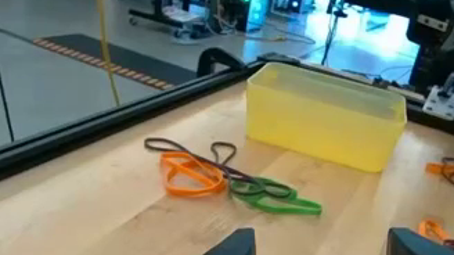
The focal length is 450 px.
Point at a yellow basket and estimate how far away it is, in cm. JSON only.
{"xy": [321, 115], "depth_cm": 50.2}
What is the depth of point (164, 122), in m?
0.529
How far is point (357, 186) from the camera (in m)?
0.481
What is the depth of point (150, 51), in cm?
366.0
